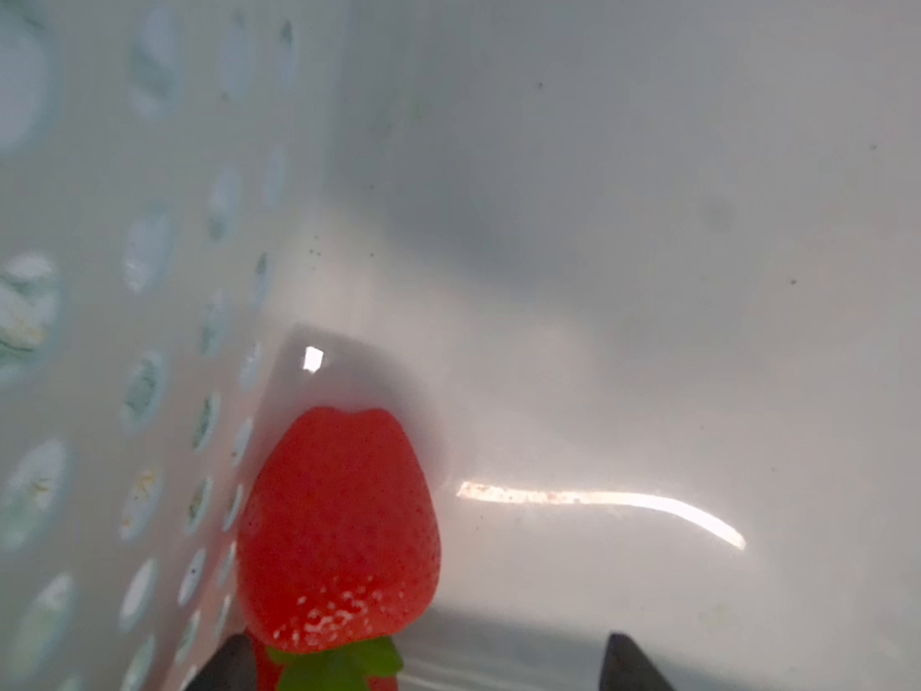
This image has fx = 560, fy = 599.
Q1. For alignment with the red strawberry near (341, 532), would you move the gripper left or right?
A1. left

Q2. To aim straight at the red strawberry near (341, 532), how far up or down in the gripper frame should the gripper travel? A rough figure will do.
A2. up by 0.01 m

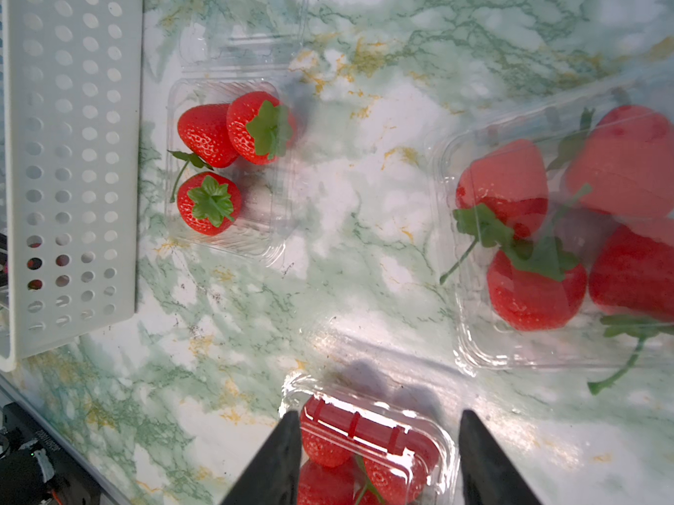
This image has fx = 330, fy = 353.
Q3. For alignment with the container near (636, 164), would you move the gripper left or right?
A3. right

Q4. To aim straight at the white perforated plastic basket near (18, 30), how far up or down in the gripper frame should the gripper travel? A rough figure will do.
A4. up by 0.10 m

